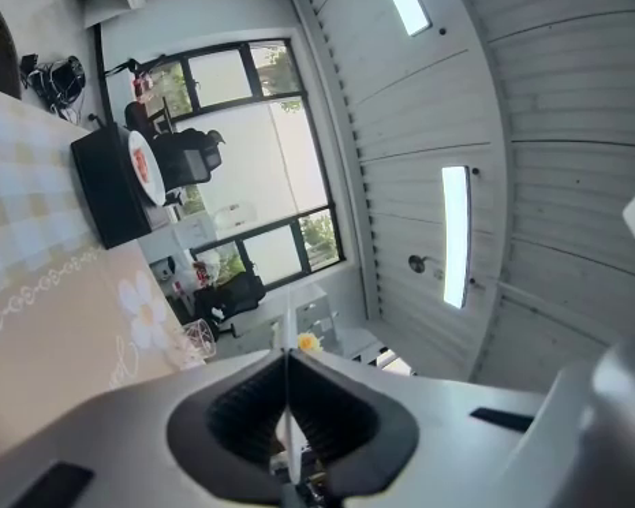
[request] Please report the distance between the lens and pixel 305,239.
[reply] about 303 centimetres
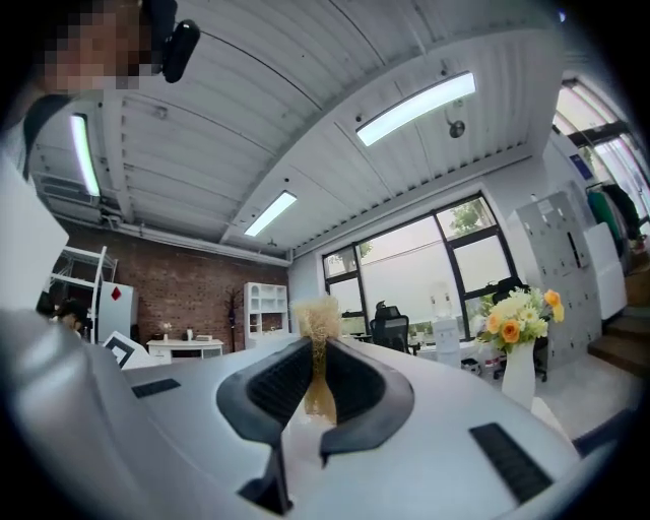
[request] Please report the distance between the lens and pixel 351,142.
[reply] about 147 centimetres
